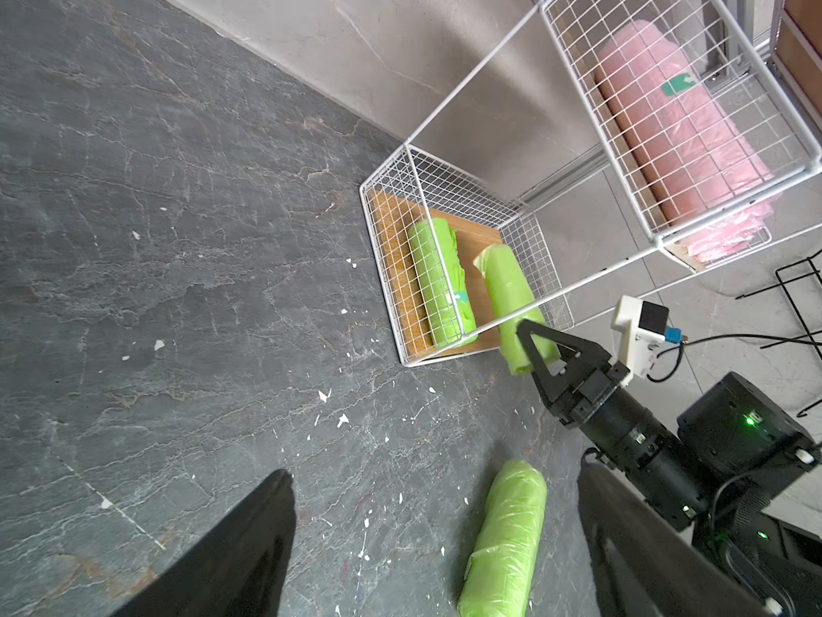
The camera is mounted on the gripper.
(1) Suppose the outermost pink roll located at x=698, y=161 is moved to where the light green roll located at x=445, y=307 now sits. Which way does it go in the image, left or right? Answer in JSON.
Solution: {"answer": "left"}
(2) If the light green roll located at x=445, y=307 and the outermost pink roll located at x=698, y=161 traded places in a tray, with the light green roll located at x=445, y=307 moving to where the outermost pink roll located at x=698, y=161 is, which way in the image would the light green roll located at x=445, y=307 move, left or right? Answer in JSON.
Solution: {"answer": "right"}
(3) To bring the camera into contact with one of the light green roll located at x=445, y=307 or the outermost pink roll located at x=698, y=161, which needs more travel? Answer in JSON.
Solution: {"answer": "the light green roll"}
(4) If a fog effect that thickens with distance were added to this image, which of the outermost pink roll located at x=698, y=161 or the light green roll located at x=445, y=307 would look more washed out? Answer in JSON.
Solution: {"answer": "the light green roll"}
